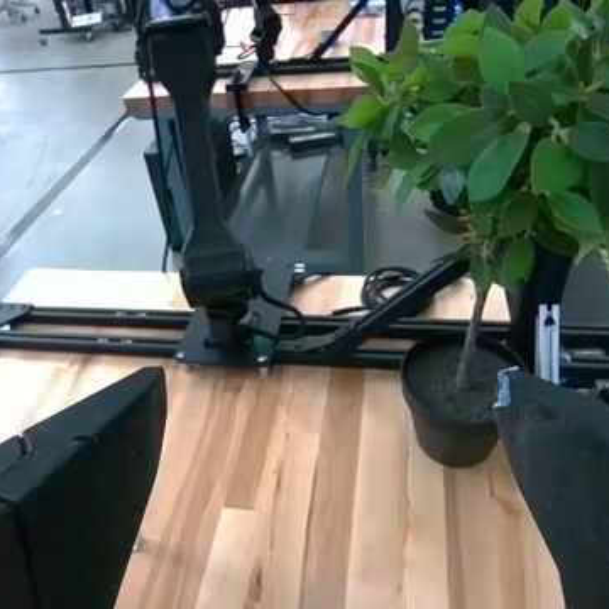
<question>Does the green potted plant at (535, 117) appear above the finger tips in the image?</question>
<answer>yes</answer>
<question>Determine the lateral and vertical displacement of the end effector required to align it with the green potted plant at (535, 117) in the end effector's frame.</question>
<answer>12.8 cm to the right; 5.2 cm up</answer>
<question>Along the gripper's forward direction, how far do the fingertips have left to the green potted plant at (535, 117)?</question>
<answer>22.3 cm</answer>
